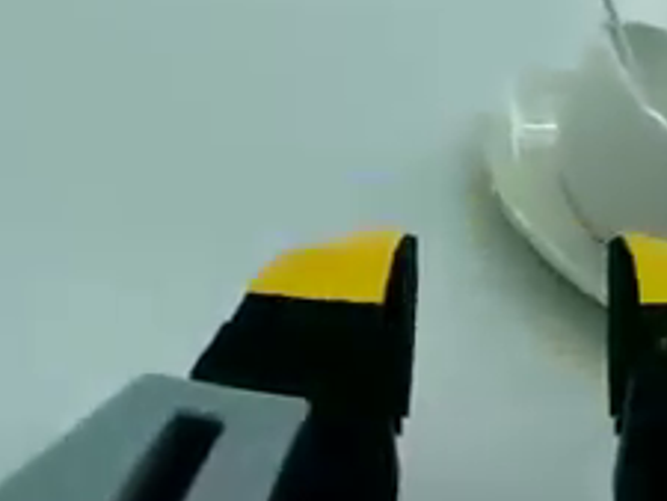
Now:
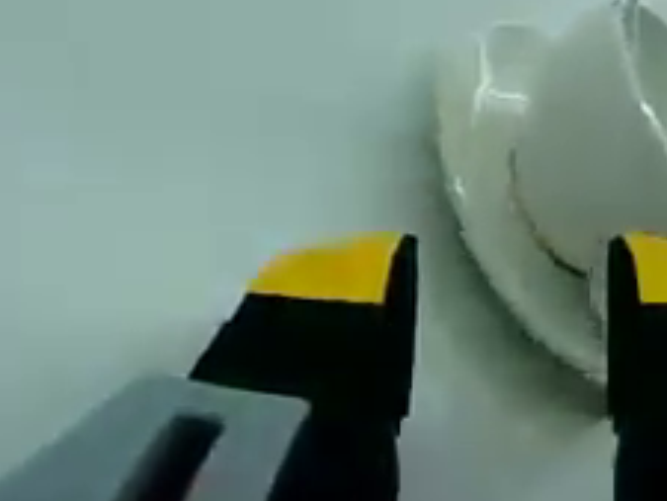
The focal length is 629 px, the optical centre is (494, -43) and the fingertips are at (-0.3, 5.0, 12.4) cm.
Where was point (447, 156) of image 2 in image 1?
[503, 193]
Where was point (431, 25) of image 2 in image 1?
[469, 92]
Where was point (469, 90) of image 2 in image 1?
[508, 133]
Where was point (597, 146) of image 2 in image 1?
[629, 154]
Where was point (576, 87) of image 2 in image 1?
[593, 106]
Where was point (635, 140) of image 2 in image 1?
[658, 142]
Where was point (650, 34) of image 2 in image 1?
[648, 45]
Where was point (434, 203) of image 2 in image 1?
[503, 233]
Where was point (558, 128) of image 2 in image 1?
[590, 146]
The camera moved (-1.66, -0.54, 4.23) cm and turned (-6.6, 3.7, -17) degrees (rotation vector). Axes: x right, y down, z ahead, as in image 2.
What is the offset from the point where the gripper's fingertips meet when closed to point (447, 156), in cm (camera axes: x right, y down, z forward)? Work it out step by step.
In image 1: (503, 193)
Lens distortion: too large to triangulate
Depth by eye ≈ 18.6 cm
Right of the camera ≈ -1.4 cm
Down from the camera ≈ 6.1 cm
From the fingertips = (right, down, depth) - fingertips = (-1.4, 6.1, 18.6) - (-0.3, 5.0, 12.4) = (-1.1, 1.1, 6.2) cm
Would closing now pinch that exact spot? no
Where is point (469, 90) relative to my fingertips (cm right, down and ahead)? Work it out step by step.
In image 1: (508, 133)
Lens distortion: too large to triangulate
Depth by eye ≈ 22.1 cm
Right of the camera = (x - centre x) × depth / focal length = (469 - 494) × 22.1 / 629 = -0.9 cm
Down from the camera = (y - centre y) × depth / focal length = (90 - (-43)) × 22.1 / 629 = 4.7 cm
From the fingertips = (right, down, depth) - fingertips = (-0.9, 4.7, 22.1) - (-0.3, 5.0, 12.4) = (-0.6, -0.3, 9.7) cm
Would closing now pinch that exact spot? no
